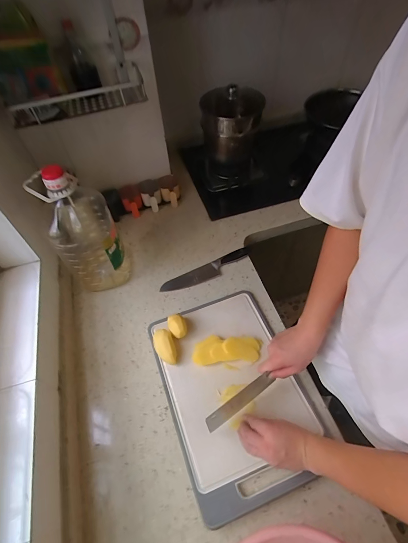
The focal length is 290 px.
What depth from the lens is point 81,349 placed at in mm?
703

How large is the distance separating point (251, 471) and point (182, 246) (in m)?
0.60

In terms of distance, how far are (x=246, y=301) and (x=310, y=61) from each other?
906 mm

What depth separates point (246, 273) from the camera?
0.82 meters

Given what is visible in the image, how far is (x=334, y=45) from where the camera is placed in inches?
39.06

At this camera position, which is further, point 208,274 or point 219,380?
point 208,274

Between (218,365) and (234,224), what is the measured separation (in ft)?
1.51

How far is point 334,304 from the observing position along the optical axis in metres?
0.51

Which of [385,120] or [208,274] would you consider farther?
[208,274]

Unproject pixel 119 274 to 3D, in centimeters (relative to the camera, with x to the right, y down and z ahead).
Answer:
(-24.6, 0.9, 83.1)

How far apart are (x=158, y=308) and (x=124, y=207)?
385mm

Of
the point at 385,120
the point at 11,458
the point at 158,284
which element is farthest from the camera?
the point at 158,284

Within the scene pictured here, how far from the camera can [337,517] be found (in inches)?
20.24

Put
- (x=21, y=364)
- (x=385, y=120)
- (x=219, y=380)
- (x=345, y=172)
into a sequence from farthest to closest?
(x=219, y=380), (x=21, y=364), (x=345, y=172), (x=385, y=120)

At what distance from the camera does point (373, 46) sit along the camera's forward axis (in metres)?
1.02

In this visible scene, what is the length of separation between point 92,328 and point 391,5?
1397 millimetres

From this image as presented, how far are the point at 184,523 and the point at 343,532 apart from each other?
28.0 centimetres

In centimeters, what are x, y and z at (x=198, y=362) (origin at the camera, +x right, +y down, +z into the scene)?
(-1.2, 21.0, 66.1)

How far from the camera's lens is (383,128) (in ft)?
0.93

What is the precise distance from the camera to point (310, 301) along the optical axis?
543mm

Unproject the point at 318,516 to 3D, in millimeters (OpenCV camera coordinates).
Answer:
(206, 441, 515)

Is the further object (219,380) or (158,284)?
(158,284)

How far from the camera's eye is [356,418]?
545 millimetres
